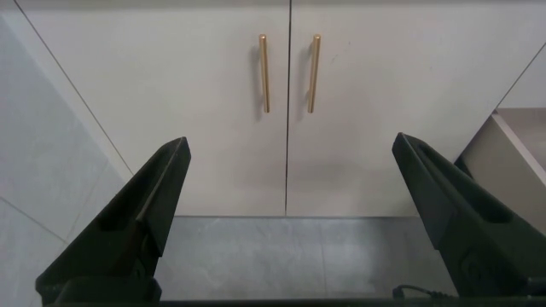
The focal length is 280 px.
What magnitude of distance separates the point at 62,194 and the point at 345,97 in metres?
0.551

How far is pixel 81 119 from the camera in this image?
20.79 inches

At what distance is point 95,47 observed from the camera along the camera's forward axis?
41.4 centimetres

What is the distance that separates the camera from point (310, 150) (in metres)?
0.603

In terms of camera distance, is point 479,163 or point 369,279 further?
point 369,279

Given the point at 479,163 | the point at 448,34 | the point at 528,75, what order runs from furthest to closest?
the point at 479,163 > the point at 528,75 > the point at 448,34

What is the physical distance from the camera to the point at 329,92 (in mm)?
483

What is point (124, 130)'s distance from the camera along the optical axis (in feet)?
1.796

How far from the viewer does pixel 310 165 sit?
643mm

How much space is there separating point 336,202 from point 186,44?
55.9cm

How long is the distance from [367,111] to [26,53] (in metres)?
0.570

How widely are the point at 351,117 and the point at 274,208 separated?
14.71 inches

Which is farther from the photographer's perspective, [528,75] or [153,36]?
[528,75]

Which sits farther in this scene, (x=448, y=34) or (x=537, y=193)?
(x=537, y=193)

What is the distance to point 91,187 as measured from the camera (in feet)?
1.928

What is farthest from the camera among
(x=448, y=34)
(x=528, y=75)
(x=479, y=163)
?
(x=479, y=163)

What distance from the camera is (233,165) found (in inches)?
25.13

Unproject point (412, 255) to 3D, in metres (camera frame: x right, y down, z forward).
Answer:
(0.441, 0.309, 0.849)

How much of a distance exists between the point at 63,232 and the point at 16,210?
107 millimetres

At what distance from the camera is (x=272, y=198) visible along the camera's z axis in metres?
0.752

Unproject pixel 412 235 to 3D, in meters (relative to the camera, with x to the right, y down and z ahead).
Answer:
(0.461, 0.260, 0.890)

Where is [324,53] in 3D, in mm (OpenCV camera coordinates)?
(84, -157, 424)

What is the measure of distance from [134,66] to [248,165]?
1.013ft
